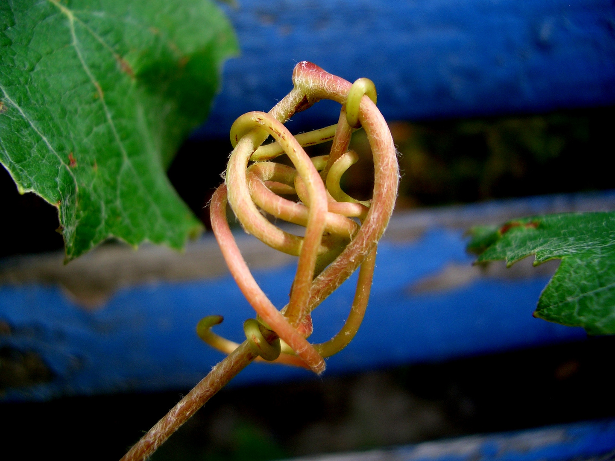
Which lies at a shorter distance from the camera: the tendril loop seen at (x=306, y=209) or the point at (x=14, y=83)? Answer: I'd say the tendril loop seen at (x=306, y=209).
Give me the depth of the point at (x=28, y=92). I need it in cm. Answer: Roughly 10.1 cm.
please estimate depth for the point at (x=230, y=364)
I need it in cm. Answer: Roughly 8.5 cm.
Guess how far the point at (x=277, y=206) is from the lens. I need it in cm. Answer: 8.0 cm or so.
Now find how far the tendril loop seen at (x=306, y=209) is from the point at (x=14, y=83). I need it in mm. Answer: It comes to 58 mm.
